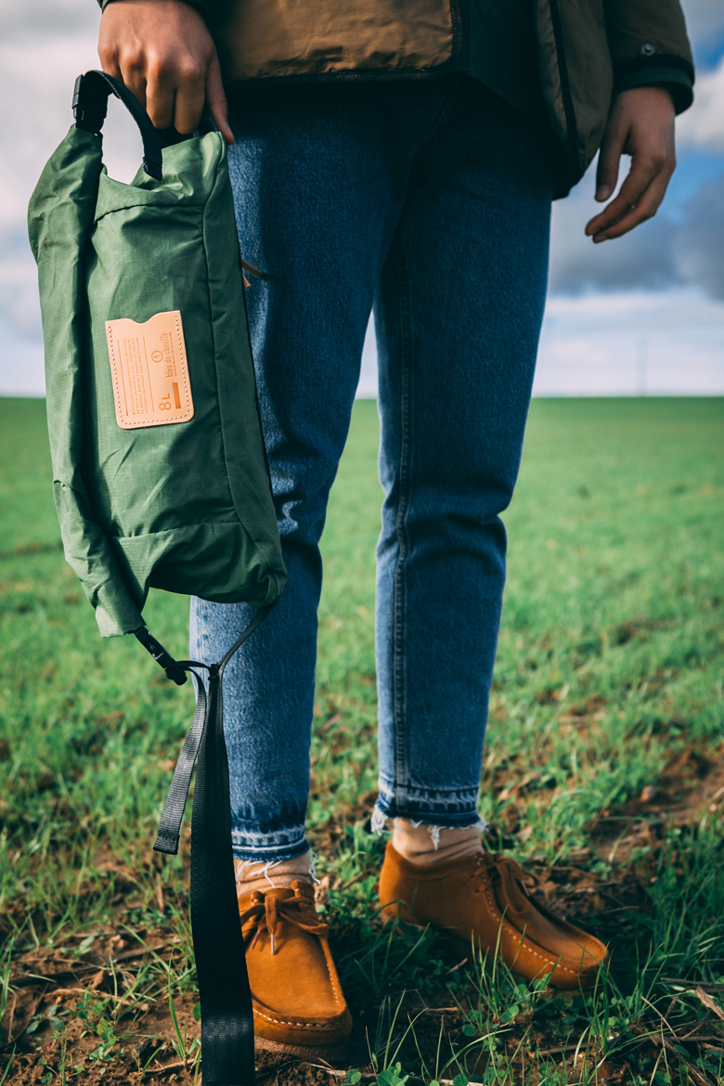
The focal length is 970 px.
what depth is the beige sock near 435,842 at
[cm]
103.6
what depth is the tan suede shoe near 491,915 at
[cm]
99.4
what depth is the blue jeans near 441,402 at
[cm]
100.9
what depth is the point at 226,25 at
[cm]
86.2
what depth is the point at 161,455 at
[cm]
78.2
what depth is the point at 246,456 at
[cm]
80.3
